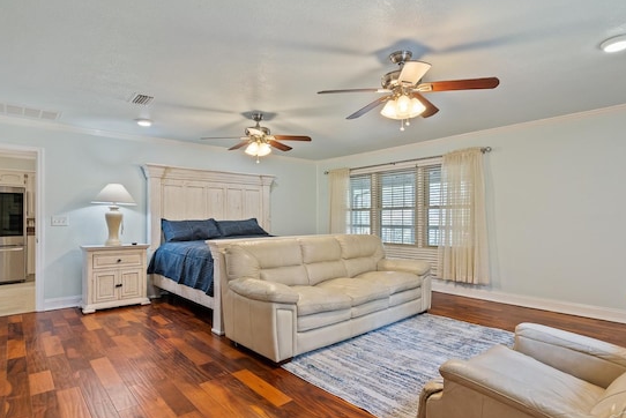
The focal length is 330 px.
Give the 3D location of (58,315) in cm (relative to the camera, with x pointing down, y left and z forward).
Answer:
(125, 297, 396)

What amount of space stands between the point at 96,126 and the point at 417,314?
15.2ft

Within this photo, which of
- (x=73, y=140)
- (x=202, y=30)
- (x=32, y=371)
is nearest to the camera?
(x=202, y=30)

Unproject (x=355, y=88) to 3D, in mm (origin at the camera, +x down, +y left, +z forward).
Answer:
(-1100, -390, 3065)

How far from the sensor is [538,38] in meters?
2.22

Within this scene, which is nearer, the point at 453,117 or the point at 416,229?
the point at 453,117

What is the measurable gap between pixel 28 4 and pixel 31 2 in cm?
3

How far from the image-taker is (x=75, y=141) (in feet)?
14.6

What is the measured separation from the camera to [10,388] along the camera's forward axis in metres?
2.30

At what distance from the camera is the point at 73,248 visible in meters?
4.40

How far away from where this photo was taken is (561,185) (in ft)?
13.0

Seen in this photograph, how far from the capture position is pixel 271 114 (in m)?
3.84

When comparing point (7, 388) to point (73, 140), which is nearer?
point (7, 388)

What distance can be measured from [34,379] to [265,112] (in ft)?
9.96

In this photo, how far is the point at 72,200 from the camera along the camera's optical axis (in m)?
4.39

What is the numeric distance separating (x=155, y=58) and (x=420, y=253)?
4475 mm

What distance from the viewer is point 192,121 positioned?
4125 millimetres

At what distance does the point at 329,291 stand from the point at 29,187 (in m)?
6.47

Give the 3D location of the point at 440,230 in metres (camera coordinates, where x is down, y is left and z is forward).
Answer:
(0.33, -1.94, 4.99)

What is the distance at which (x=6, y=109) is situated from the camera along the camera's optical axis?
12.1 ft

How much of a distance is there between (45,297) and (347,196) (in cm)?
476

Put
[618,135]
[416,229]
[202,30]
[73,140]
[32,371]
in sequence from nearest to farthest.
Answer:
[202,30]
[32,371]
[618,135]
[73,140]
[416,229]

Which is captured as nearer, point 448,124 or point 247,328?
point 247,328
